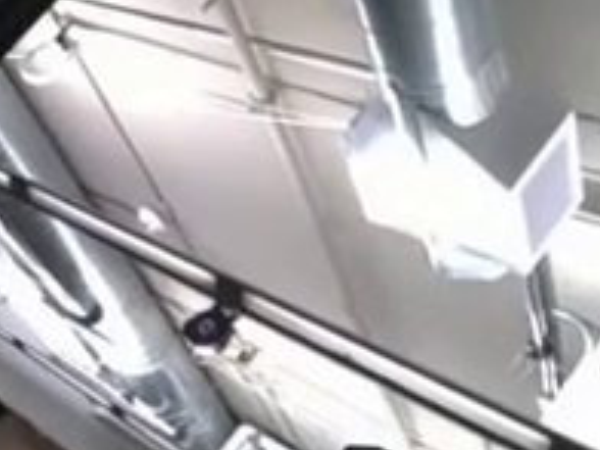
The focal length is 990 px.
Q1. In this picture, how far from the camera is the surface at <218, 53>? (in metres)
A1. 3.83

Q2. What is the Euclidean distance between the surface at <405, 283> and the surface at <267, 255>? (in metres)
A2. 0.78

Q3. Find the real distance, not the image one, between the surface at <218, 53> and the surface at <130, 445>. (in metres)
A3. 2.73

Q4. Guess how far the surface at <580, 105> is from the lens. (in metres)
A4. 3.12

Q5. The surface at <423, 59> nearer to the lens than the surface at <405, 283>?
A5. yes

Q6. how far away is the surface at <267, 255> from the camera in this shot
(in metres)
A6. 4.76

